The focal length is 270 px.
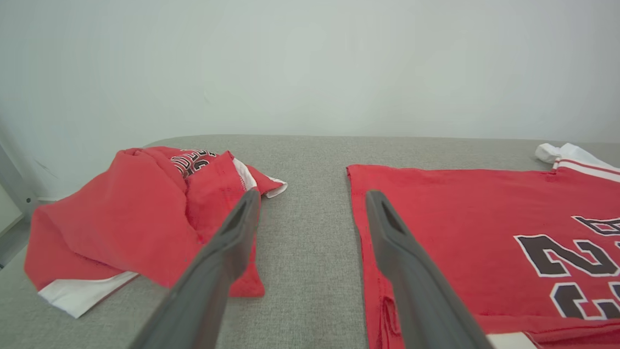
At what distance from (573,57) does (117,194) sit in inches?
31.34

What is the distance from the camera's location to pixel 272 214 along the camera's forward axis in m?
0.260

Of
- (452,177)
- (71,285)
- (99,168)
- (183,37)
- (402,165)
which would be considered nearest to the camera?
(71,285)

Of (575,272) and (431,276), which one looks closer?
(431,276)

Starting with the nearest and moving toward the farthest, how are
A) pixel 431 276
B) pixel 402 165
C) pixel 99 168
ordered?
pixel 431 276 → pixel 402 165 → pixel 99 168

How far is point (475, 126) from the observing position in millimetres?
598

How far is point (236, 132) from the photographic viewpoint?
599mm

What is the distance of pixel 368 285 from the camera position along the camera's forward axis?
0.195 metres

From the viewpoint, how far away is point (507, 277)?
196mm

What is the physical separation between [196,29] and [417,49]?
0.421 meters

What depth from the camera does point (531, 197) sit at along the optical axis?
0.280 m

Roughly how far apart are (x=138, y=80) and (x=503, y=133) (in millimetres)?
811

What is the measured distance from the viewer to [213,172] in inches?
9.58

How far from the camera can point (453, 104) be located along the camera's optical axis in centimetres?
57.1

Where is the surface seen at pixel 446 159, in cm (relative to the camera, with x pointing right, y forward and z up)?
(18.4, 36.0, 2.0)

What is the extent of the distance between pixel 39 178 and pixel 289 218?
0.799 meters

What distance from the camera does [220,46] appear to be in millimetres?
505

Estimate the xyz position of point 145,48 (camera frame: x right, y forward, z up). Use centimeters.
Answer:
(-32.1, 50.4, 24.6)

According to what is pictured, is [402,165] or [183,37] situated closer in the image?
[402,165]

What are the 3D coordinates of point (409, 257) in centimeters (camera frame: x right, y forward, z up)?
(2.7, 7.2, -2.2)

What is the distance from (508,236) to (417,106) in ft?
1.300

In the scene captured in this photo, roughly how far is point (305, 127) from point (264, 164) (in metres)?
0.275
